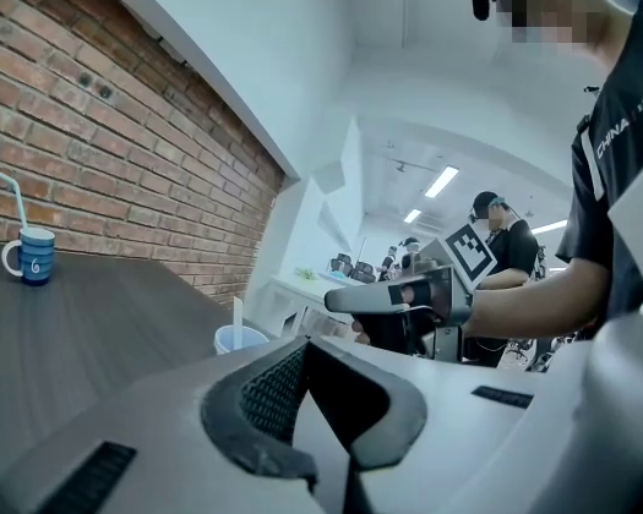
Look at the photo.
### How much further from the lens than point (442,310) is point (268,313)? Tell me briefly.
Roughly 93.7 centimetres farther from the camera.

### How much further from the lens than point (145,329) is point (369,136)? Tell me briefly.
Roughly 249.6 centimetres farther from the camera.

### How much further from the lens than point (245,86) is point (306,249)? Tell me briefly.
Roughly 104.5 centimetres farther from the camera.

